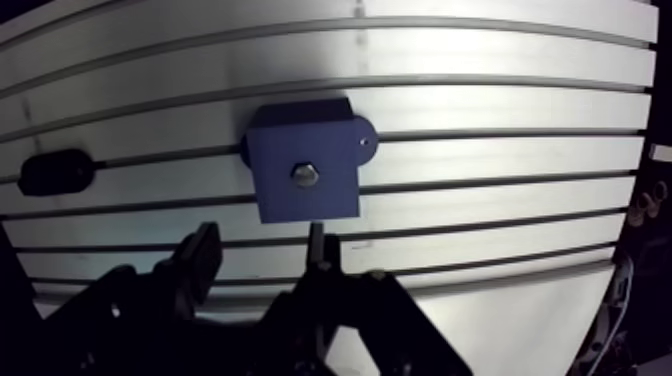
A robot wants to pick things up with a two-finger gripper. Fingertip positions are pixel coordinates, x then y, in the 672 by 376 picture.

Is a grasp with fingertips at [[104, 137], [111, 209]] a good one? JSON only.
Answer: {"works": false, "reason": "misses"}

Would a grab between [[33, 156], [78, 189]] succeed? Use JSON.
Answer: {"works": false, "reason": "too_narrow"}

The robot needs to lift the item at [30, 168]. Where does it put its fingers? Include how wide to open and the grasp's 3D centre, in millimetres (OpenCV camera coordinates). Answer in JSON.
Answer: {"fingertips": [[46, 142], [64, 201]], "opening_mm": 70, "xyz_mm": [-296, -27, 331]}

